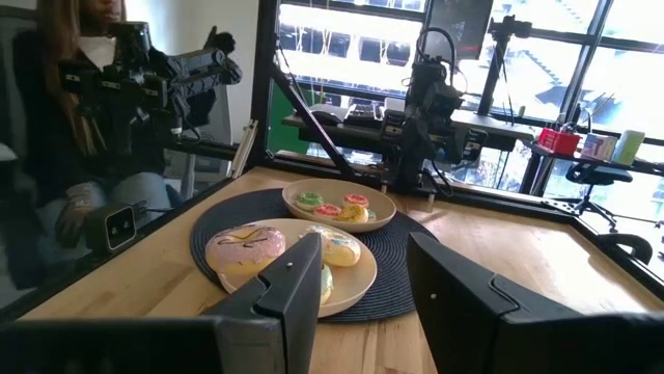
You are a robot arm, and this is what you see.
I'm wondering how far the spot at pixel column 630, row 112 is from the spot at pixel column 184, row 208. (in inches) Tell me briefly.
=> 157 inches or so.
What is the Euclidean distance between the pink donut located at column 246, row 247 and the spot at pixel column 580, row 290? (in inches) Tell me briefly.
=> Around 19 inches.
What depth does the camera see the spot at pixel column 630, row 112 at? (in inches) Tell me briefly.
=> Roughly 122 inches from the viewpoint.
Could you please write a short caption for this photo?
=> A robot gripper reaches towards two plates of colourful pastry-like items on a wooden table.
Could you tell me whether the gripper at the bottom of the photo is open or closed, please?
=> It is open.
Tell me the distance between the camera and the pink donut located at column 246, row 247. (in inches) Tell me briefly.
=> Around 13 inches.
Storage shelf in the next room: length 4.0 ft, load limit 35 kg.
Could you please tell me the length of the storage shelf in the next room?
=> The storage shelf in the next room is 4.0 ft long.
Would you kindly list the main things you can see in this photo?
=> There are two plates of pastry-like items, dark round mats, a wooden table, black robot arms, a seated person, an office chair and large windows.
